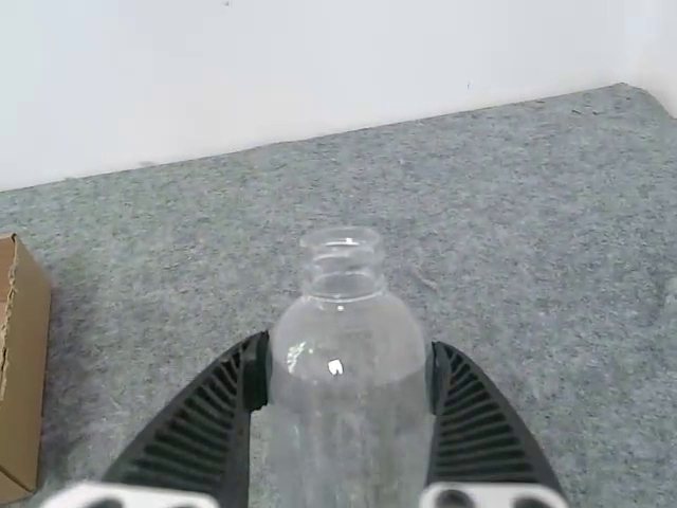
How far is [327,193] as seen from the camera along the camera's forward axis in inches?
16.07

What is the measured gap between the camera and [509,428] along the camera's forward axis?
0.299 ft

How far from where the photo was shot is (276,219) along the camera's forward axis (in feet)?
1.271

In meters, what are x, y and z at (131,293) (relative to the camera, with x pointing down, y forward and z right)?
(0.027, 0.339, -0.154)

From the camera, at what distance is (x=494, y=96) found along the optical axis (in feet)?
1.617

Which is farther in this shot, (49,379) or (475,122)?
(475,122)

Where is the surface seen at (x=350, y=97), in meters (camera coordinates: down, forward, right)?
(-0.151, 0.457, 0.002)

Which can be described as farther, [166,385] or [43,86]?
[43,86]

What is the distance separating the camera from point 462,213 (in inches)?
15.06

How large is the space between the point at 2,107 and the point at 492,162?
0.414 metres

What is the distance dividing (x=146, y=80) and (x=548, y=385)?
0.382 m

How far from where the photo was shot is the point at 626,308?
311 millimetres

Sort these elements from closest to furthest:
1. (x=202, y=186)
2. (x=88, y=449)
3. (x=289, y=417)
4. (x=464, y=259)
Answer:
1. (x=289, y=417)
2. (x=88, y=449)
3. (x=464, y=259)
4. (x=202, y=186)

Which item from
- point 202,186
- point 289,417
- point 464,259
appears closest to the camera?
point 289,417

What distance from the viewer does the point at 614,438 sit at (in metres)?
0.252

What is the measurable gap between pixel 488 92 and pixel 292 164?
216mm

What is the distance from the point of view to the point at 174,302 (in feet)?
1.089

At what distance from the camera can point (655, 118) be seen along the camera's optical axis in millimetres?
469

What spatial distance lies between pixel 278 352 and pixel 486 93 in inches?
17.41

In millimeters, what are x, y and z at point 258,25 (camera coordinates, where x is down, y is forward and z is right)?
(-190, 396, -74)

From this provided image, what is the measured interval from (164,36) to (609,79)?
44.7cm

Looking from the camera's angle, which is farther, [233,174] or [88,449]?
[233,174]

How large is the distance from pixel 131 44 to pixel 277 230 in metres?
0.188
